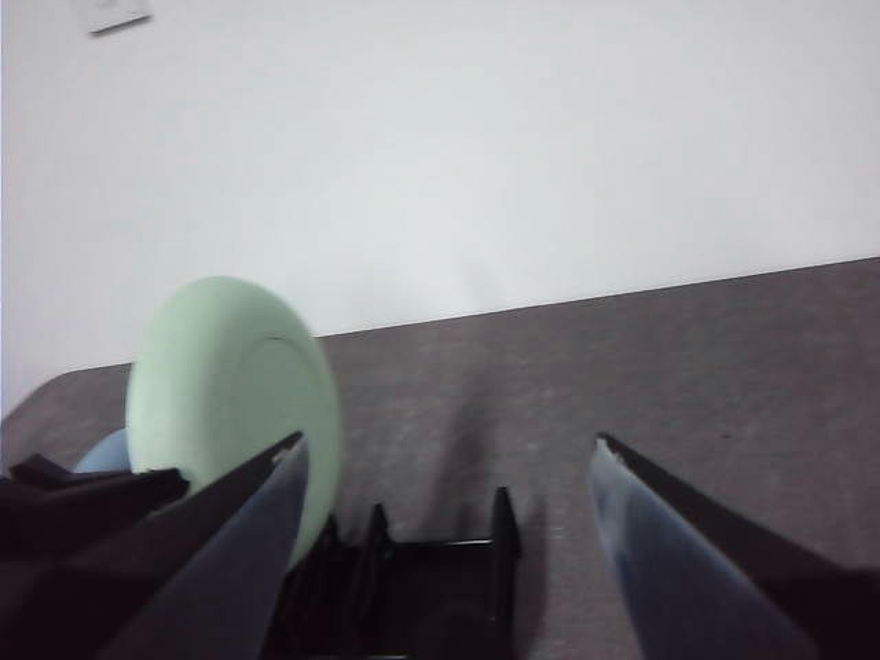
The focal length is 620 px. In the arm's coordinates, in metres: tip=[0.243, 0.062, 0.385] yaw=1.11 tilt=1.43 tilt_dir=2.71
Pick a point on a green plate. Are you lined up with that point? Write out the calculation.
Green plate: at (230, 374)
Spot straight below the gripper: below the picture
Gap right in the picture ~ -0.150 m
Gap up in the picture ~ 0.203 m
Picture right, in the arm's axes = (cos(yaw), sin(yaw)) = (cos(1.11), sin(1.11)) = (0.445, 0.896)
Picture up, in the arm's axes = (-sin(yaw), cos(yaw)) = (-0.896, 0.445)
Move = gap right * picture right + gap up * picture up = -0.150 * (0.445, 0.896) + 0.203 * (-0.896, 0.445) = (-0.249, -0.044) m
Target = tip + move = (0.243, 0.062) + (-0.249, -0.044) = (-0.006, 0.018) m
Length of the move = sqrt((-0.249)**2 + (-0.044)**2) = 0.253 m
Lined up (within 0.02 m)? 0.253 >= 0.02, so no
